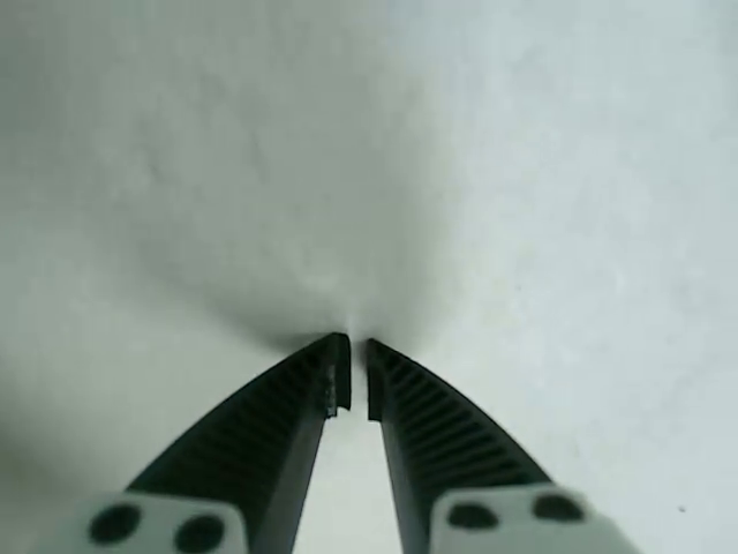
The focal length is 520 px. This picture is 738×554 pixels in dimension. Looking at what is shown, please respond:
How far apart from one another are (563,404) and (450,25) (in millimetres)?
94

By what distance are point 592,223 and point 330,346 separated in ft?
0.207

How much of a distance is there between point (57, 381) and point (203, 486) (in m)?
0.075

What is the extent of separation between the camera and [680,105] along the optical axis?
0.101 metres

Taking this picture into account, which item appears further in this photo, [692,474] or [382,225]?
[692,474]

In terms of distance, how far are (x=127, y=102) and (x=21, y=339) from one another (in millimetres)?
67

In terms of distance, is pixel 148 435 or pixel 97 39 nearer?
pixel 97 39

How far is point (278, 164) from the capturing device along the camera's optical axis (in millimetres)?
108

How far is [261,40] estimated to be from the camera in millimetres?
98

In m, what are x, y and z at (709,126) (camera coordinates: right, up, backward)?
(0.068, 0.028, -0.102)

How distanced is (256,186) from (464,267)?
49mm

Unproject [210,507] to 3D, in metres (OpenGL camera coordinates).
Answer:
(-0.022, -0.034, -0.074)

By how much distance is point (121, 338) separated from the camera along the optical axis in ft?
0.421

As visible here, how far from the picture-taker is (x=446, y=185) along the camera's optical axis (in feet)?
0.359

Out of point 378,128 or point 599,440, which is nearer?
point 378,128

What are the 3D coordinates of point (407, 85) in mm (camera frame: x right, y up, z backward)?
(9, 35, -101)

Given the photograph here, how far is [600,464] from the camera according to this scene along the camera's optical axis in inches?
5.57

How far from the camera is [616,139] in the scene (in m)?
0.104

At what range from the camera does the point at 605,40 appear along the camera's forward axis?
0.097 metres

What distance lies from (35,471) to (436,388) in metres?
0.119

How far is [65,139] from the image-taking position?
10.7cm

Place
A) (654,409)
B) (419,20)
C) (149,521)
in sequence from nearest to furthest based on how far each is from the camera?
1. (149,521)
2. (419,20)
3. (654,409)

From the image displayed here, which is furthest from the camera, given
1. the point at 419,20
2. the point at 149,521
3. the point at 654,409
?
the point at 654,409
